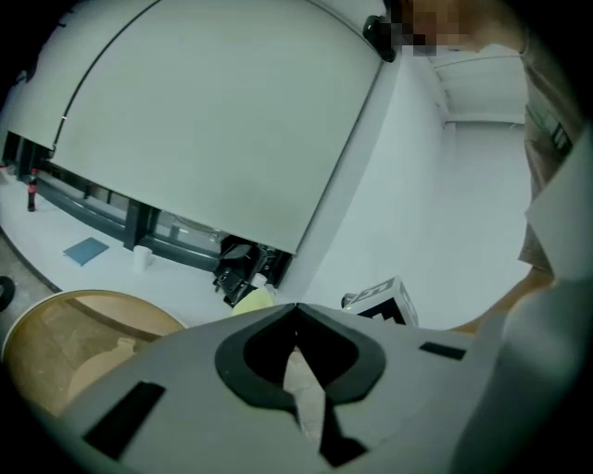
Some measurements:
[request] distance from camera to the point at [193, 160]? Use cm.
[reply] The camera is 47.6 centimeters from the point at [193, 160].
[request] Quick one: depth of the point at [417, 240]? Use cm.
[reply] That's 53.4 centimeters.
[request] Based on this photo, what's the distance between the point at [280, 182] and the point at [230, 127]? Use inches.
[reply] ~13.7 inches
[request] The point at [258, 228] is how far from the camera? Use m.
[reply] 0.688 meters or so.
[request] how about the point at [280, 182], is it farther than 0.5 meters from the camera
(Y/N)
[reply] Y
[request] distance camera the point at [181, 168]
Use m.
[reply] Its depth is about 0.464 meters.
